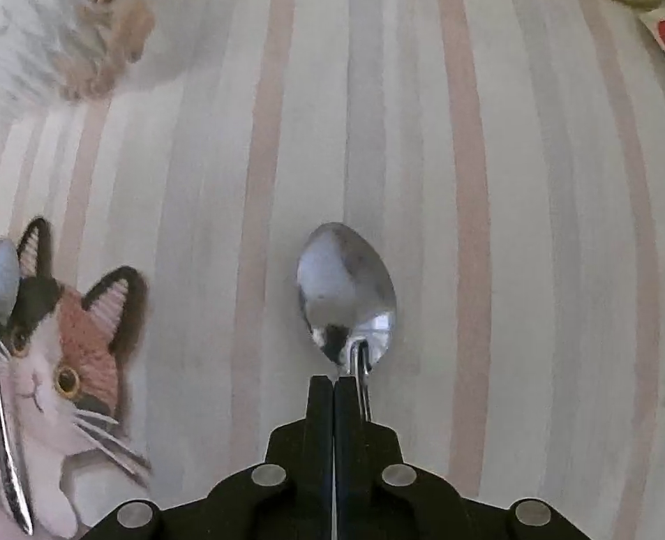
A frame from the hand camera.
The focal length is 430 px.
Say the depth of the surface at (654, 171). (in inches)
Roughly 4.4 inches

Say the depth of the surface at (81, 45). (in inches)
Roughly 5.7 inches

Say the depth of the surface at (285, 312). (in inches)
Roughly 4.4 inches

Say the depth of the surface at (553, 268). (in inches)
Roughly 4.3 inches

